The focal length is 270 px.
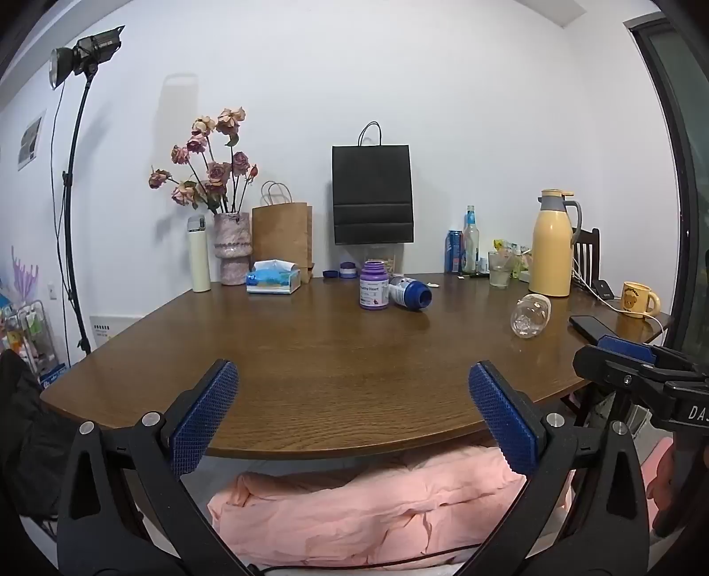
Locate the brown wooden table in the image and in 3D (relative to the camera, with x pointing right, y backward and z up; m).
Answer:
(333, 355), at (-0.028, -0.381, -0.104)

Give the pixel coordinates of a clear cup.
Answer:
(531, 315)

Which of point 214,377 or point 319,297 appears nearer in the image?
point 214,377

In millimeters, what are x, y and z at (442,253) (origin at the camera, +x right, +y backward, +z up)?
(349, -1021, 112)

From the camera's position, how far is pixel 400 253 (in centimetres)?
100.1

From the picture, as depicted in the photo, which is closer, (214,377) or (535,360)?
(214,377)

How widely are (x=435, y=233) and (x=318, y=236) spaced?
439 millimetres

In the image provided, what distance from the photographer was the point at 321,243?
37.64 inches

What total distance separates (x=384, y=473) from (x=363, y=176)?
779 mm

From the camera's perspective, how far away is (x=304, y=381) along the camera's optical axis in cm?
31.2

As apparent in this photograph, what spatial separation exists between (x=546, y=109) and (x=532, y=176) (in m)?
0.455

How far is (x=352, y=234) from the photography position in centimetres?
84.1

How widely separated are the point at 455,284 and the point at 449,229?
0.920ft

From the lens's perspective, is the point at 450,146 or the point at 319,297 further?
the point at 450,146

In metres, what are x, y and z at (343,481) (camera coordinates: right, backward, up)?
(-0.011, -0.287, -0.261)

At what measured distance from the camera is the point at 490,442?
267mm

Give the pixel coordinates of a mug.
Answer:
(638, 299)

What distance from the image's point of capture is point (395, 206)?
0.825 m

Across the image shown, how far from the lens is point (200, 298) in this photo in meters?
0.669

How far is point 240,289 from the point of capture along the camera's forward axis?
0.769 m
